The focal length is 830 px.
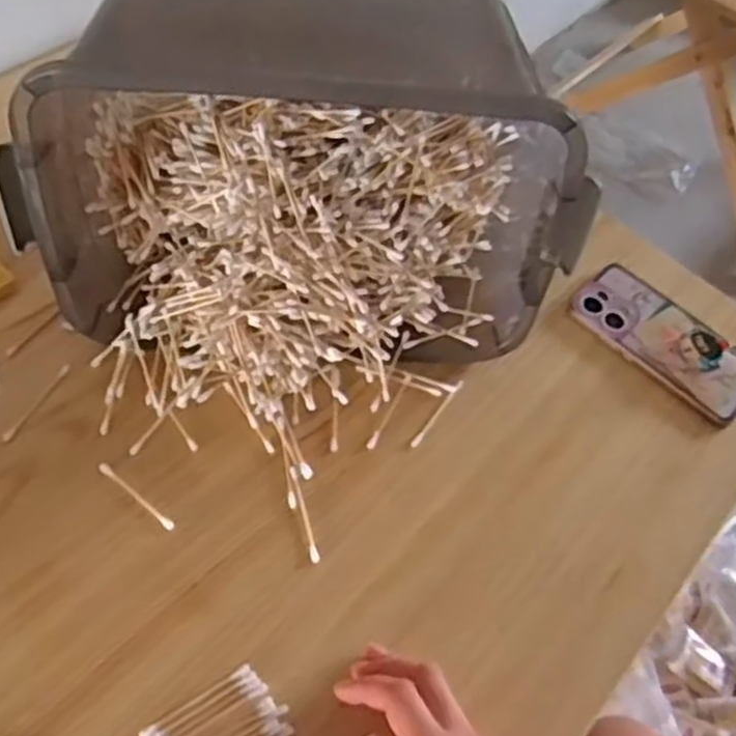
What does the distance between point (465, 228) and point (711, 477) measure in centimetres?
27.6

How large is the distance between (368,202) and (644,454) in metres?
0.298

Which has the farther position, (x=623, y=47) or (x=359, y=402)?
(x=623, y=47)

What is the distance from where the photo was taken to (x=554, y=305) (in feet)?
2.412

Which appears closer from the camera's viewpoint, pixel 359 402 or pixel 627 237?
pixel 359 402

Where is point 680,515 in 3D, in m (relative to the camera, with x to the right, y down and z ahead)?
(0.239, 0.111, 0.643)

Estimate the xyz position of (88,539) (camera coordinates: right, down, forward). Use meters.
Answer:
(-0.190, 0.114, 0.589)

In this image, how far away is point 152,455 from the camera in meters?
0.624

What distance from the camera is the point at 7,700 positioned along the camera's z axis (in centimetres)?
54.0

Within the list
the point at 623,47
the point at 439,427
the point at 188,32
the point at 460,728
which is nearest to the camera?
the point at 460,728

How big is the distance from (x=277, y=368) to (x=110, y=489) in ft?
0.477

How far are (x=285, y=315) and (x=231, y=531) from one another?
0.514 feet

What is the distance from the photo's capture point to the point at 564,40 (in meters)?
1.842

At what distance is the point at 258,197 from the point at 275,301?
0.255 feet

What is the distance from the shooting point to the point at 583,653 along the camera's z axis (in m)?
0.575

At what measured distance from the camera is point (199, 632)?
0.566 m

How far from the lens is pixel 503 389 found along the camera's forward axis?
0.686 m

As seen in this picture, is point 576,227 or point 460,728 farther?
point 576,227

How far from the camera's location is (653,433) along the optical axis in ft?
2.221

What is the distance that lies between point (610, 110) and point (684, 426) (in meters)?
1.231

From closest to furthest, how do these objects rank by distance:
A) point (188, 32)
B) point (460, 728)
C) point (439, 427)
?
point (460, 728) → point (188, 32) → point (439, 427)

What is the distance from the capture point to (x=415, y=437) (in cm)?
64.3

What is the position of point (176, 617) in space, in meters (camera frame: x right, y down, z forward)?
(-0.124, 0.161, 0.570)
